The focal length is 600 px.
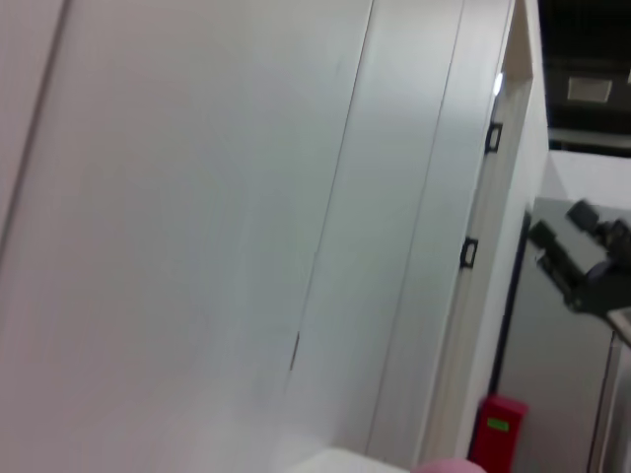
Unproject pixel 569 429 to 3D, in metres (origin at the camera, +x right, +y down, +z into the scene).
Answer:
(0.380, 0.278, 0.887)

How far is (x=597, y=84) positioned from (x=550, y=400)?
127.6cm

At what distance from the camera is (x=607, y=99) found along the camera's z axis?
1809 mm

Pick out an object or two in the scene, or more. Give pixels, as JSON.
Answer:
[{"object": "peach", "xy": [449, 465]}, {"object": "red box", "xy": [495, 434]}]

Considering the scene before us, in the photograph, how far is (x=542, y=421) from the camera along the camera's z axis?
35.43 inches

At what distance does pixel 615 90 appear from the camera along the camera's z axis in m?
1.81

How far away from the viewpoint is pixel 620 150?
1.77 metres

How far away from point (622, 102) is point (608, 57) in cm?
15.7

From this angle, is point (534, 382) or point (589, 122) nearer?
point (534, 382)

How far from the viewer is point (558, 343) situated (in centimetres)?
91.5

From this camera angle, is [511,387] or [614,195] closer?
[511,387]

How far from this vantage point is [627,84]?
1.80 meters

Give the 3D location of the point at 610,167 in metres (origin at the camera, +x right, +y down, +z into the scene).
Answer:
(0.612, -0.147, 1.231)

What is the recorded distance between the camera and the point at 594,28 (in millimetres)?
1875

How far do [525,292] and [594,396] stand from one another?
17.7 centimetres

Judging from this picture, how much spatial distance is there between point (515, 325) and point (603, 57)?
4.185 feet

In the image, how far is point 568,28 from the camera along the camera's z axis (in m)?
1.90
